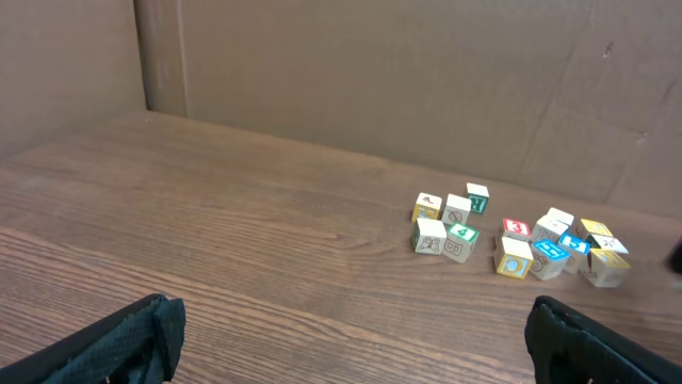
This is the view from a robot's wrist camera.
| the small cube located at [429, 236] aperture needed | 4 cm |
